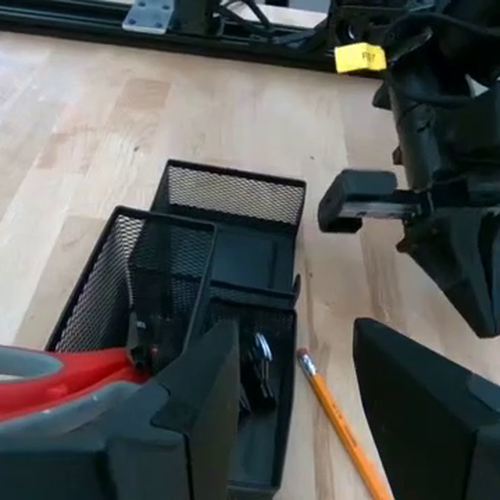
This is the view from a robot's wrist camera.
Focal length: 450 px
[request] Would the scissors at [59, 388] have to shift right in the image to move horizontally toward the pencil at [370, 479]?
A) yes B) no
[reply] A)
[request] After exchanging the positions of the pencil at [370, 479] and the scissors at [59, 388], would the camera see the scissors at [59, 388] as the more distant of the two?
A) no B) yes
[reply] B)
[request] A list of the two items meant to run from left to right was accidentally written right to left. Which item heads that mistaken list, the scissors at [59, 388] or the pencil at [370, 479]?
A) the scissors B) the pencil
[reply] B)
